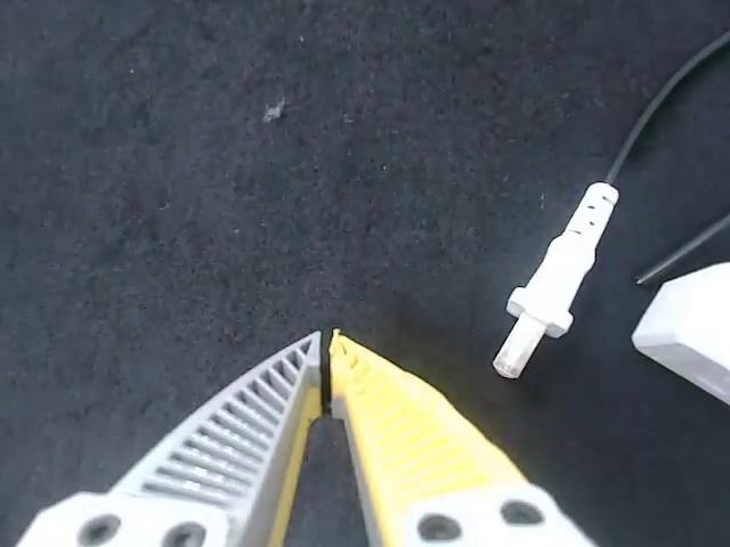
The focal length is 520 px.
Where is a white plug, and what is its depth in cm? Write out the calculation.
Pixel: (538, 304)
Endpoints: (507, 376), (604, 184)
Apparent size = sqrt((604 - 507)^2 + (376 - 184)^2) = 215 px
Real size ≈ 5.4 cm
Distance = focal length * real size / apparent size = 520 * 5.4 / 215 = 13.1 cm
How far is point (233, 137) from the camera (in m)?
0.162
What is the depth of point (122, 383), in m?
0.157
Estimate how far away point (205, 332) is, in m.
0.155
